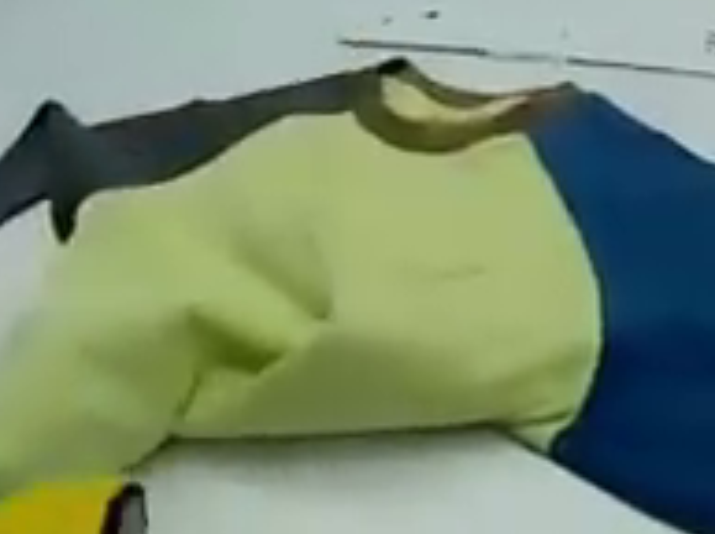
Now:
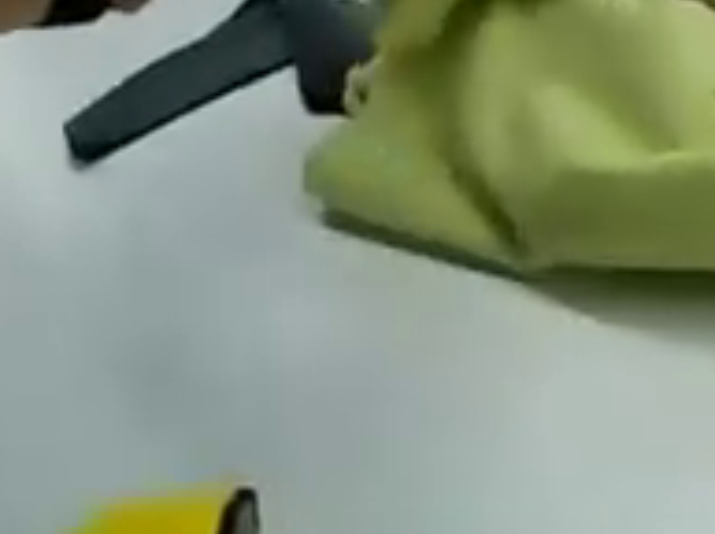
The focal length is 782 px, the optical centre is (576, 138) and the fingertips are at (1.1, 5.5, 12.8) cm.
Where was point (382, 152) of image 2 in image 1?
[60, 314]
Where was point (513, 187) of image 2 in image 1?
[131, 360]
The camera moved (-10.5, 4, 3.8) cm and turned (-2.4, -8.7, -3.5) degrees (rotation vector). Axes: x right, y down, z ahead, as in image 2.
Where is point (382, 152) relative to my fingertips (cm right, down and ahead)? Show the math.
In image 1: (60, 314)
Lens distortion: too large to triangulate
Depth ~ 29.0 cm
Right of the camera ~ -7.4 cm
Down from the camera ~ 0.5 cm
From the fingertips = (right, down, depth) - fingertips = (-7.4, 0.5, 29.0) - (1.1, 5.5, 12.8) = (-8.5, -5.0, 16.2) cm
Is that point where the fingertips would close? no
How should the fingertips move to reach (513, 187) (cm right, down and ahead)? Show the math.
In image 1: (131, 360)
Lens distortion: too large to triangulate
Depth ~ 25.5 cm
Right of the camera = (x - centre x) * depth / focal length = (513 - 576) * 25.5 / 782 = -2.1 cm
Down from the camera = (y - centre y) * depth / focal length = (187 - 138) * 25.5 / 782 = 1.6 cm
From the fingertips = (right, down, depth) - fingertips = (-2.1, 1.6, 25.5) - (1.1, 5.5, 12.8) = (-3.2, -3.9, 12.7) cm
Is that point where the fingertips would close? no
